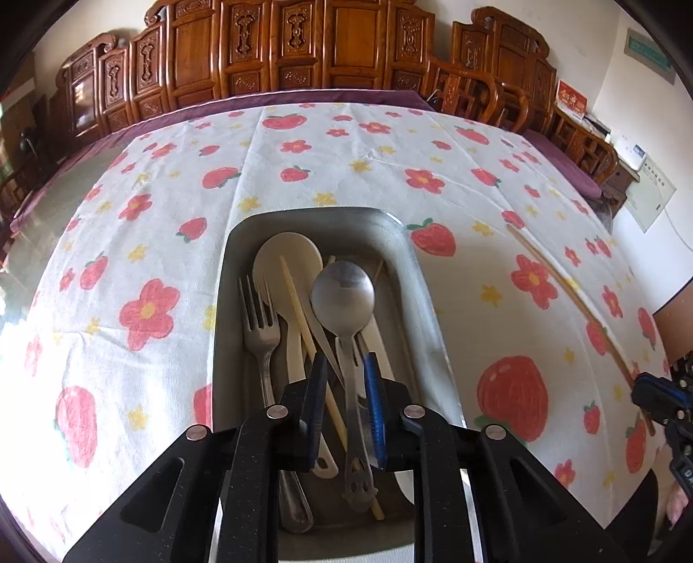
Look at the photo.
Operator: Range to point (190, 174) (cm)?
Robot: Roughly 29.3 cm.
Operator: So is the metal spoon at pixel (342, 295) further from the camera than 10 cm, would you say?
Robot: Yes
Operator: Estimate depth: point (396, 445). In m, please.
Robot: Looks like 0.067 m.
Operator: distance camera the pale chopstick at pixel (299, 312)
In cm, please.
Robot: Roughly 17.6 cm.
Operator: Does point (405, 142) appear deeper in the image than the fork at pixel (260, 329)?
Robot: Yes
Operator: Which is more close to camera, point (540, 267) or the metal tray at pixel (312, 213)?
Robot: The nearer one is the metal tray at pixel (312, 213).
